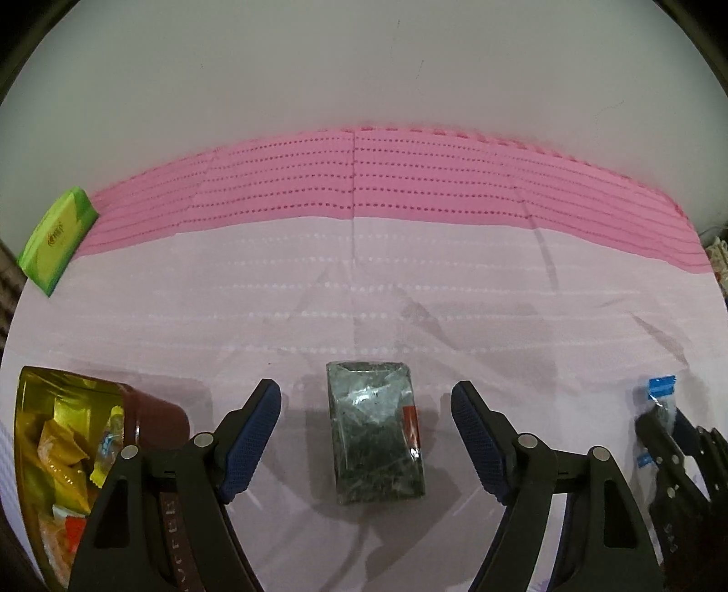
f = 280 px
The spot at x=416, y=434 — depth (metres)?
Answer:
Maybe 0.103 m.
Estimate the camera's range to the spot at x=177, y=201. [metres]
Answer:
That's 0.222 m.
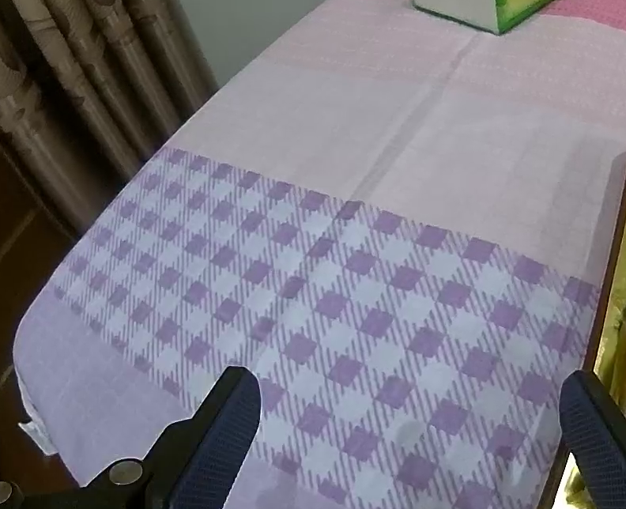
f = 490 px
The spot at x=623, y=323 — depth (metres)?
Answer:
Maybe 0.153 m.
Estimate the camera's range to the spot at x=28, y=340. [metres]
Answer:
That's 0.290 m.
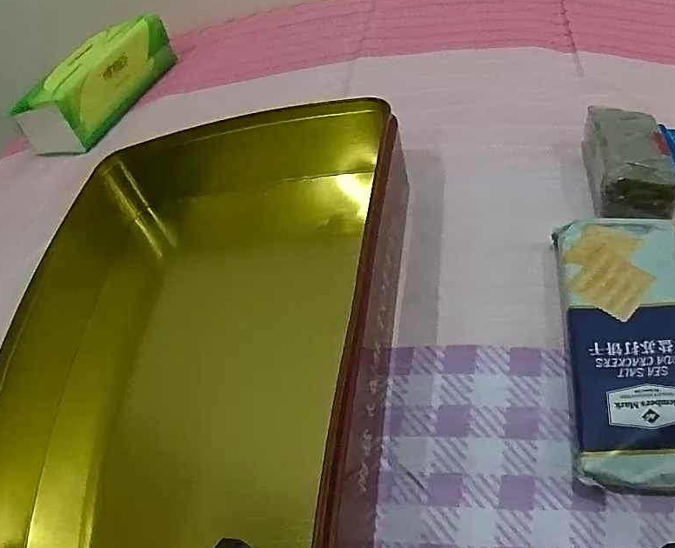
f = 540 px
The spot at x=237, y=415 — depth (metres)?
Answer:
Maybe 0.217 m.
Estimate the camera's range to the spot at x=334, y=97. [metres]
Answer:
That's 0.355 m.
